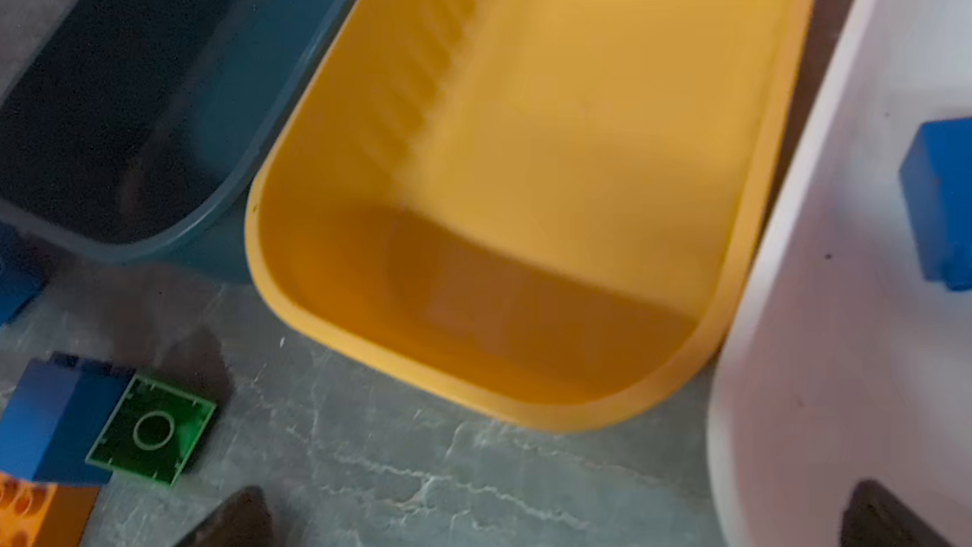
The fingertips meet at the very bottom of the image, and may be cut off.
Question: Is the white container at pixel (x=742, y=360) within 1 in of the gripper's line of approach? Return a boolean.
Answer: false

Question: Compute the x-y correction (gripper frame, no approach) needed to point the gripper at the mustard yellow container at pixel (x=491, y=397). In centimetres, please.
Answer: 1.3 cm left, 2.4 cm down

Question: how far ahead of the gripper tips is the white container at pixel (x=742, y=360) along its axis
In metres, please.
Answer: ~0.043 m

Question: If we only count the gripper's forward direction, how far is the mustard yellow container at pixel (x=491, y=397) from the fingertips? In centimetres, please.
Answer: ~5.0 cm

